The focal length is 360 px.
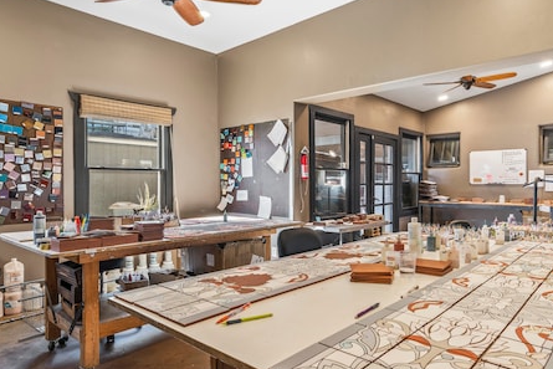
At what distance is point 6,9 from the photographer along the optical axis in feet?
11.9

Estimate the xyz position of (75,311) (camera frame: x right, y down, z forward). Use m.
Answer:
(-1.30, 0.82, 2.52)

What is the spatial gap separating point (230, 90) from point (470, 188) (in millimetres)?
4570

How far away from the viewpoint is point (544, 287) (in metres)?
1.37

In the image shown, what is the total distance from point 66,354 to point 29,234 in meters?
0.98

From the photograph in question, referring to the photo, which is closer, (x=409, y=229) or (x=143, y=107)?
(x=409, y=229)

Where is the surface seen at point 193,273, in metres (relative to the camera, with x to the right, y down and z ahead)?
(-0.79, 0.85, 3.61)

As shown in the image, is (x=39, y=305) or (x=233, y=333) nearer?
(x=233, y=333)

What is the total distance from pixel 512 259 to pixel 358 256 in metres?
0.81

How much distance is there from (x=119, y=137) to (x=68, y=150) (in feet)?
1.93

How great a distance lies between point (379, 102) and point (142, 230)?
4273 mm

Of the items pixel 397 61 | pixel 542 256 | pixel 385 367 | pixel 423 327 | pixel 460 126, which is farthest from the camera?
pixel 460 126

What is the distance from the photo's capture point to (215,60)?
5.30m

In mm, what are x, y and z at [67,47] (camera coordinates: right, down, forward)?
(-2192, -1454, 3983)

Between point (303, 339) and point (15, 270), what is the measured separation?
12.1 ft

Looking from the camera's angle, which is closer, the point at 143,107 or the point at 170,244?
the point at 170,244

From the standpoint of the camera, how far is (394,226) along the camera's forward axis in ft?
20.1

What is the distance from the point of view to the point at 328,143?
494cm

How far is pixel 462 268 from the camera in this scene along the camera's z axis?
170 centimetres

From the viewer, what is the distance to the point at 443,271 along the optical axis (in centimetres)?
161

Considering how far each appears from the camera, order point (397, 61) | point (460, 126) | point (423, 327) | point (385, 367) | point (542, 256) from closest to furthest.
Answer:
1. point (385, 367)
2. point (423, 327)
3. point (542, 256)
4. point (397, 61)
5. point (460, 126)

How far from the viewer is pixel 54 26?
12.7 ft

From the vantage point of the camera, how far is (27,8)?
3723 millimetres
